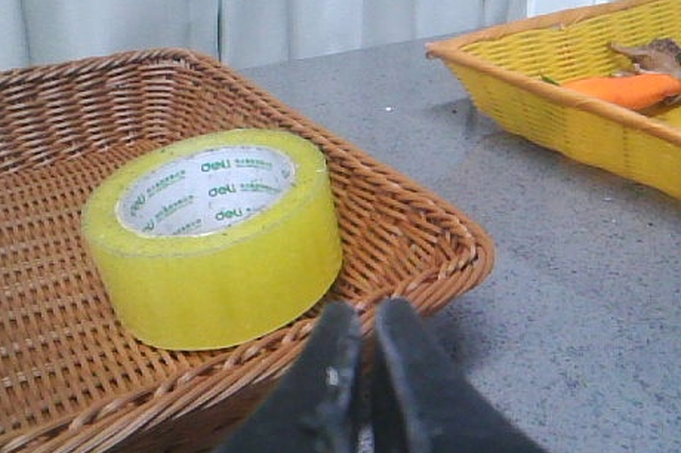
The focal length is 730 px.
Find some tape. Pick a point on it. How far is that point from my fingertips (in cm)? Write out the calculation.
Where the fingertips would meet: pixel (361, 388), depth: about 11.6 cm
Tape: pixel (212, 236), depth: about 29.2 cm
Ahead = object depth - fingertip depth = 29.2 - 11.6 = 17.6 cm
Right of the fingertips: about -6.0 cm
Down from the fingertips: about -1.1 cm
Distance = sqrt(ahead^2 + right^2 + down^2) = sqrt(17.6^2 + (-6.0)^2 + (-1.1)^2) = 18.6 cm
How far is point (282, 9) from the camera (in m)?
0.718
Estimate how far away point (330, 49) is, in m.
0.773
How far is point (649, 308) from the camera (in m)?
0.374
